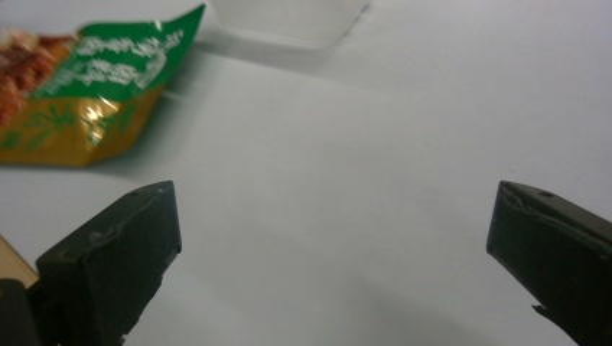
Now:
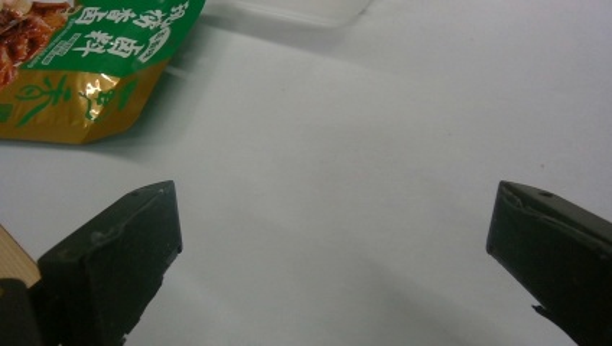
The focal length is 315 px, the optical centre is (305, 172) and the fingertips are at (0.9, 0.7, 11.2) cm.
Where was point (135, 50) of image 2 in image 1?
[134, 77]
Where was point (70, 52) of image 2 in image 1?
[74, 82]
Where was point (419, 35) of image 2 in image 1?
[398, 53]
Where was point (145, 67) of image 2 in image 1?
[143, 92]
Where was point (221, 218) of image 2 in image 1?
[218, 226]
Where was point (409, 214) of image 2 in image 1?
[401, 221]
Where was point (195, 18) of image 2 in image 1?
[189, 44]
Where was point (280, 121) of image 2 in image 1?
[270, 138]
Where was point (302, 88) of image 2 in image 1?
[290, 107]
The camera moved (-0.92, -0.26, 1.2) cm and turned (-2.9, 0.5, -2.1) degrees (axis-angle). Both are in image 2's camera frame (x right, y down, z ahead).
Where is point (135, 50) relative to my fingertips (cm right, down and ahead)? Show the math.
Match in image 1: (134, 77)
Lens distortion: small
With the camera's turn undone = (134, 77) rotated by (2.9, -0.5, 2.1) degrees = (131, 52)
Disparity in x = 131 - 135 = -4 px, too small to triangulate
Estimated depth ≈ 23.6 cm
Right of the camera ≈ -12.9 cm
Down from the camera ≈ -9.3 cm
From the fingertips = (right, down, depth) - fingertips = (-12.9, -9.3, 23.6) - (0.9, 0.7, 11.2) = (-13.8, -10.0, 12.4) cm
Between the fingers? no
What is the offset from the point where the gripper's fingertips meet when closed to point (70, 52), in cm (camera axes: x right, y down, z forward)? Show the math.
Match in image 1: (74, 82)
Lens distortion: small
With the camera's turn undone = (74, 82) rotated by (2.9, -0.5, 2.1) degrees = (70, 55)
Disparity in y = 55 - 52 = 3 px, too small to triangulate
Estimated depth ≈ 23.3 cm
Right of the camera ≈ -17.6 cm
Down from the camera ≈ -9.0 cm
From the fingertips = (right, down, depth) - fingertips = (-17.6, -9.0, 23.3) - (0.9, 0.7, 11.2) = (-18.5, -9.7, 12.1) cm
Between the fingers? no
